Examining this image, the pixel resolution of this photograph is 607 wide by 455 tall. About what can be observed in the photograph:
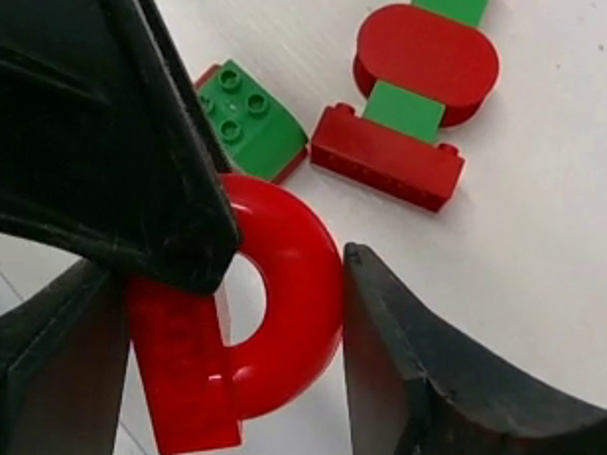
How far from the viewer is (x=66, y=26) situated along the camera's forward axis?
0.109 meters

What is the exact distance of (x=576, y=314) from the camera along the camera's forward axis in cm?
34.6

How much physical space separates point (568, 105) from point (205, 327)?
0.274 meters

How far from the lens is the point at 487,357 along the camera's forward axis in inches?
3.68

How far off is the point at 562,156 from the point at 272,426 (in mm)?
178

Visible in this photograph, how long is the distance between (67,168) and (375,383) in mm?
56

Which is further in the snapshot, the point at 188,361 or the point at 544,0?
the point at 544,0

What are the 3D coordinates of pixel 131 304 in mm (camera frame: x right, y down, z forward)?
(-31, 14, 139)

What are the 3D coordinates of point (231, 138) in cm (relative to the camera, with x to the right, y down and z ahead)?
(-3.0, -3.7, 32.0)

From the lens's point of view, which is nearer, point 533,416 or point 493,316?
point 533,416

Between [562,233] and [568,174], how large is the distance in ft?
0.091

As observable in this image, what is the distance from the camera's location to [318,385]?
34.2 centimetres

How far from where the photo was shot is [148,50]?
0.369ft

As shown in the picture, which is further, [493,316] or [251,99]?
[493,316]

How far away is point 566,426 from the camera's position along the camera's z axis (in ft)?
0.225

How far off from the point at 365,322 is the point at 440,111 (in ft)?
0.758

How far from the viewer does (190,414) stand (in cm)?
14.3

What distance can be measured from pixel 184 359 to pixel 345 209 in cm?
21.9

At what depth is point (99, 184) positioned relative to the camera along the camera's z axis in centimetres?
11.9

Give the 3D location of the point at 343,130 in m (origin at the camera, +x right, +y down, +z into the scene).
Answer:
(0.017, -0.041, 0.330)

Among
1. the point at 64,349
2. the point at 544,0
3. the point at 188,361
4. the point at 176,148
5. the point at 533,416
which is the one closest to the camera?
the point at 533,416

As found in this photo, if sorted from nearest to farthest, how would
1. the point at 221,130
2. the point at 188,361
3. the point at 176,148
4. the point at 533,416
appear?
the point at 533,416, the point at 176,148, the point at 188,361, the point at 221,130

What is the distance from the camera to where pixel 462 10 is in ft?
1.110
